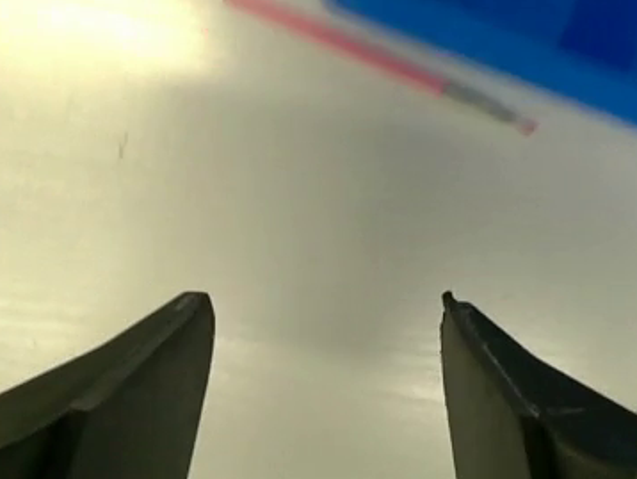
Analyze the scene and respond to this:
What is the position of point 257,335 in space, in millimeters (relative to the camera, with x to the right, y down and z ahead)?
(-23, 36, 266)

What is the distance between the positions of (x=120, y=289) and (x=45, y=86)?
0.074m

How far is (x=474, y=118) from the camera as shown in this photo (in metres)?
0.247

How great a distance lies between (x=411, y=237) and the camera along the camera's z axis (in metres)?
0.259

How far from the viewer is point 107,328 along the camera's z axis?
0.851 feet

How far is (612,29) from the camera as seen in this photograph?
223mm

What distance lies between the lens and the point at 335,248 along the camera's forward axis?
0.258m

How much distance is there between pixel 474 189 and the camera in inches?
10.06

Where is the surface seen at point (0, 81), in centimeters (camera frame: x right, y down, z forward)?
(-10.3, -5.2, 23.0)

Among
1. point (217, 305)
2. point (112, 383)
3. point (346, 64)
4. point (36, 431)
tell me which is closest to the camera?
point (36, 431)

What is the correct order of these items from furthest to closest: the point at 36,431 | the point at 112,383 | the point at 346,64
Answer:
the point at 346,64 > the point at 112,383 > the point at 36,431

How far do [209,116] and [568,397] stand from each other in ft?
0.581

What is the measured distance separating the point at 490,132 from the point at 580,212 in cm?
4.9

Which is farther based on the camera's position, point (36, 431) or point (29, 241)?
point (29, 241)

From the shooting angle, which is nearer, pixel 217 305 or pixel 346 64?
pixel 346 64

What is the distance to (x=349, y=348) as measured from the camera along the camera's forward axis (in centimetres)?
27.1

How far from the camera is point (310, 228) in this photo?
0.255m

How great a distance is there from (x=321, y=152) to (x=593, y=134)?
10.1 centimetres

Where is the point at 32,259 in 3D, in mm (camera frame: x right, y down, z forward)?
(-100, 7, 249)

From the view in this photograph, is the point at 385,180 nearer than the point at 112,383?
No

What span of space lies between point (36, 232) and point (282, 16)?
0.112 meters

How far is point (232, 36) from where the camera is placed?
0.762ft

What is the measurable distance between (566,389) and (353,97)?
0.166m
